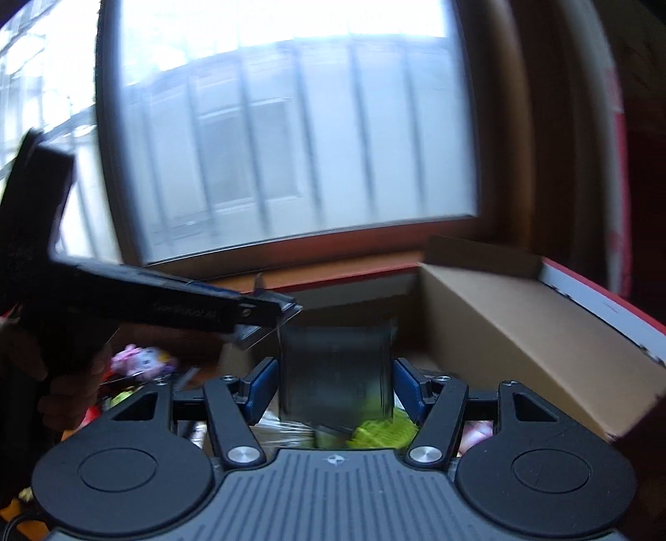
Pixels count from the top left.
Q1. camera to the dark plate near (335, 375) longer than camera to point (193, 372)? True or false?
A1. false

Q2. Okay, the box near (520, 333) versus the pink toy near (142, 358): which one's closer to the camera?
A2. box

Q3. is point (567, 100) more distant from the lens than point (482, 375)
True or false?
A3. true

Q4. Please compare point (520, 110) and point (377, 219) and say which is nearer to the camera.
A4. point (520, 110)

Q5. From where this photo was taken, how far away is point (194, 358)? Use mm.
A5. 466

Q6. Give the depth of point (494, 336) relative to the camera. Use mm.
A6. 251

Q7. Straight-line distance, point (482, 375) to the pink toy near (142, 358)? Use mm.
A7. 465

